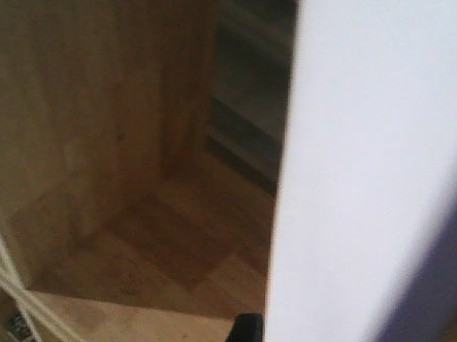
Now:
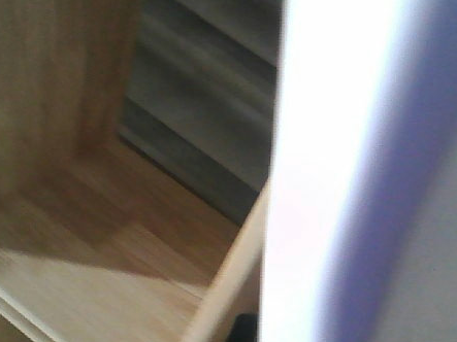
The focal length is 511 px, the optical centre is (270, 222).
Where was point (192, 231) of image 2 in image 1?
hidden
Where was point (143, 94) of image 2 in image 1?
[231, 92]
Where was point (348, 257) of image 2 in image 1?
moved
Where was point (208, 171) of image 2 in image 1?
hidden
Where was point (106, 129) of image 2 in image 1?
[193, 142]
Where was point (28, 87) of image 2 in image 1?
[97, 120]
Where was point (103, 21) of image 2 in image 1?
[176, 26]
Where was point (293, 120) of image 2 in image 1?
moved
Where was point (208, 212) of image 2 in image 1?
hidden
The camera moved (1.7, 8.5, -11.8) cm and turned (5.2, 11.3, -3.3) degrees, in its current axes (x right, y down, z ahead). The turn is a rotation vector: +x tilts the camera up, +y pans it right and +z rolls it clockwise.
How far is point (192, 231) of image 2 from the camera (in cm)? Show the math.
Match in image 1: hidden, so can't triangulate
Depth ~ 73.2 cm
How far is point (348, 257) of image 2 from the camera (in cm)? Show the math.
Match in image 1: it moved, so can't triangulate
Depth ~ 6.6 cm
